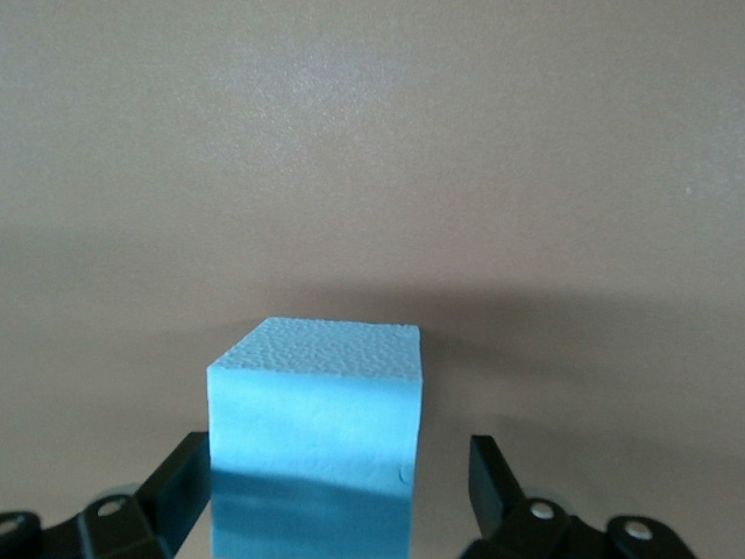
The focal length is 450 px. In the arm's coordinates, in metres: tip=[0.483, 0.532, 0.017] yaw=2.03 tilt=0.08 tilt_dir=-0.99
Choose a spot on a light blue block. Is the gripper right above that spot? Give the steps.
Light blue block: at (316, 431)
Spot straight below the gripper: (345, 445)
Offset right in the picture ≈ -0.002 m
Offset up in the picture ≈ 0.025 m
Picture right, in the arm's axes = (cos(yaw), sin(yaw)) = (cos(2.03), sin(2.03)) = (-0.443, 0.896)
Picture up, in the arm's axes = (-sin(yaw), cos(yaw)) = (-0.896, -0.443)
Move = offset right × picture right + offset up × picture up = -0.002 × (-0.443, 0.896) + 0.025 × (-0.896, -0.443) = (-0.022, -0.013) m
New position = tip + move = (0.483, 0.532) + (-0.022, -0.013) = (0.461, 0.519) m
Distance to move = √((-0.022)² + (-0.013)²) = 0.026 m
Lined up (within 0.02 m)? 0.026 ≥ 0.02, so no
